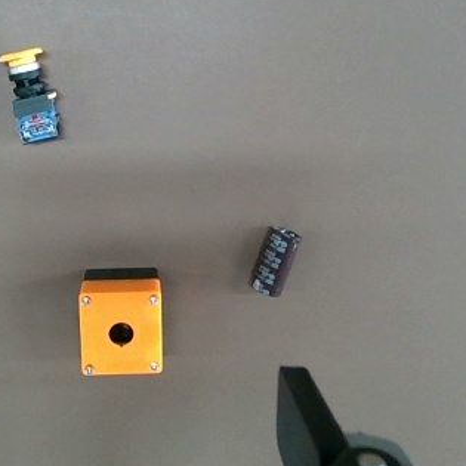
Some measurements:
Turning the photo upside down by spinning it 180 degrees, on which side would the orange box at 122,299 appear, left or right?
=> right
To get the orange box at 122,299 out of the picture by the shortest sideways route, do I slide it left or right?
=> left
